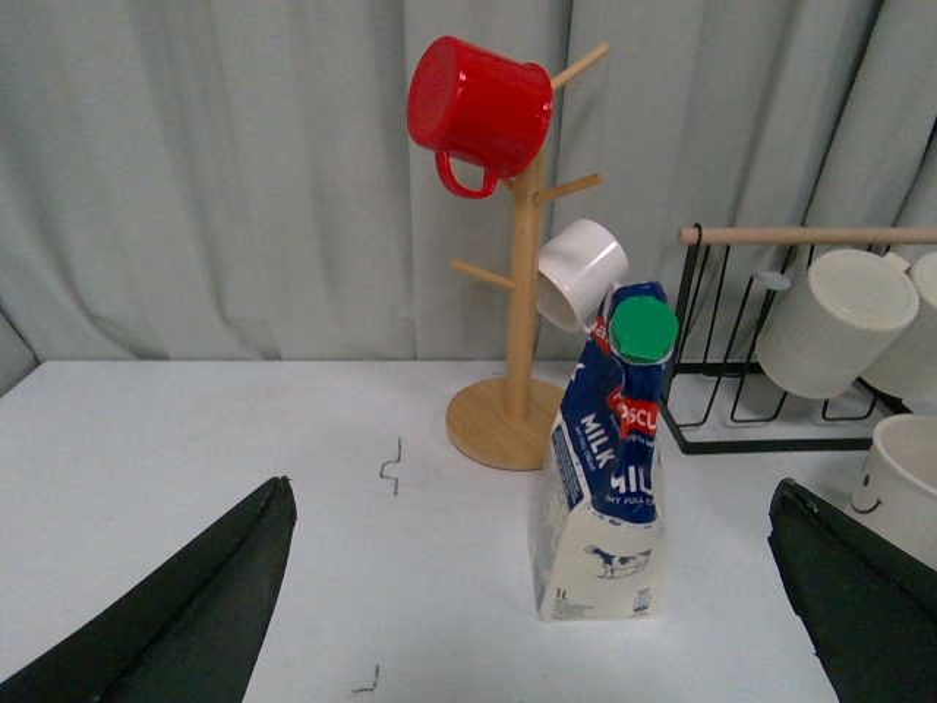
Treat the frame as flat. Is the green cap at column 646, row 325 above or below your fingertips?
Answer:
In the frame, the green cap at column 646, row 325 is above the fingertips.
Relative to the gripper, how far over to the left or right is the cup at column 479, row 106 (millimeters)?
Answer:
I'd say 2 mm left.
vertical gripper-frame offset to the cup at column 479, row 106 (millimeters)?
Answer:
Moving 28 mm up aligns it.
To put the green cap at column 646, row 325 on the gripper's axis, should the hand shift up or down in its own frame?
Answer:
The gripper should go down.
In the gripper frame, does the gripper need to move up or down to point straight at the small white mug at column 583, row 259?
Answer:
Move down.
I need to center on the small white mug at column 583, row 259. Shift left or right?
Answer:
Right, that's it.
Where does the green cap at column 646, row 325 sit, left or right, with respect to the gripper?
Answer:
The answer is right.
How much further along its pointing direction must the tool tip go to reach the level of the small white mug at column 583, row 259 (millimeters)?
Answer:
About 359 mm along the axis.
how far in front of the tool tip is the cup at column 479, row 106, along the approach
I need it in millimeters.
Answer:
Around 293 mm forward.
